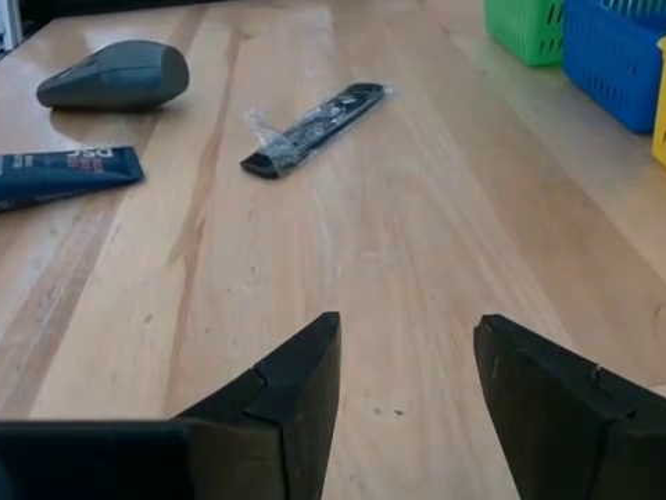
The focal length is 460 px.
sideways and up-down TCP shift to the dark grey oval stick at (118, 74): left: 16.9 cm, then up: 6.2 cm
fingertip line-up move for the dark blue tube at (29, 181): left: 18.1 cm, then up: 1.0 cm
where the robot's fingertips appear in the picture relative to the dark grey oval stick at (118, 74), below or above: below
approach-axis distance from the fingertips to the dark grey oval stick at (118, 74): 21.4 cm
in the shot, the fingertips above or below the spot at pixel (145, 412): above
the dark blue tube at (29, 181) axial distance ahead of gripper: 13.0 cm
